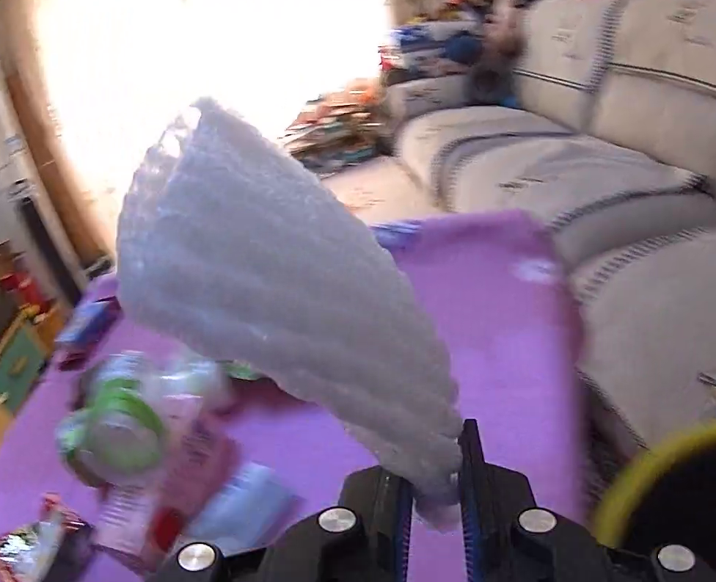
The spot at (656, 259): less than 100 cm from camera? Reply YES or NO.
YES.
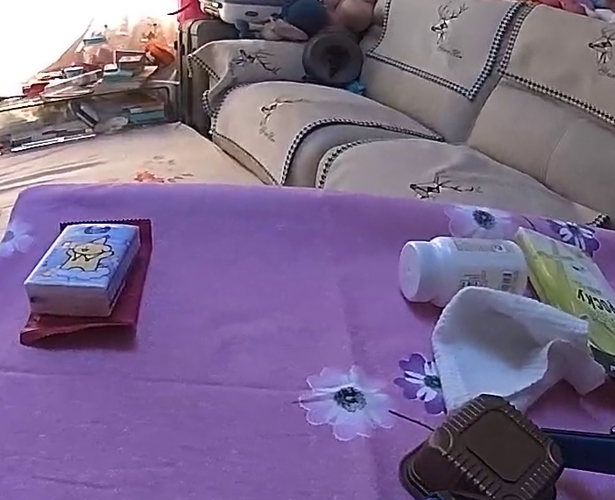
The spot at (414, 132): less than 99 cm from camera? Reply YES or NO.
NO.
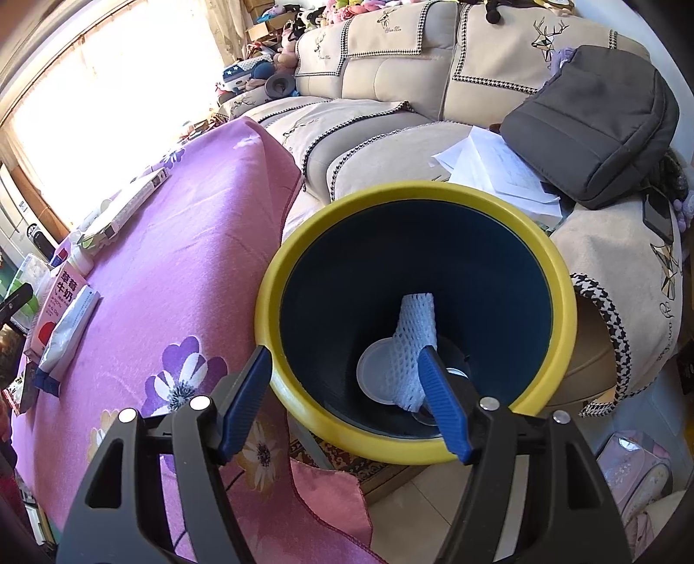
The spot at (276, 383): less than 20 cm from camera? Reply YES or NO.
YES.
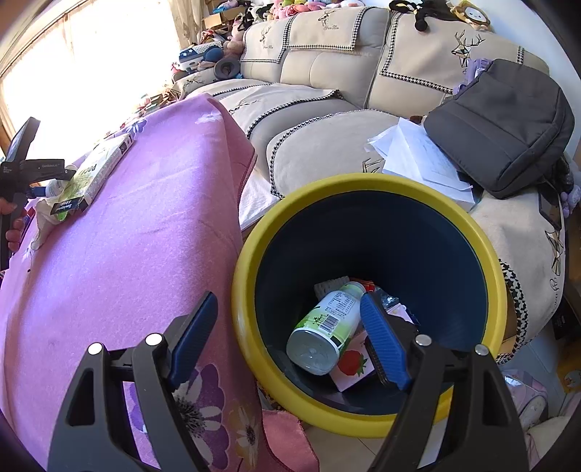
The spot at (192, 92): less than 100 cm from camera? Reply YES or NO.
NO.
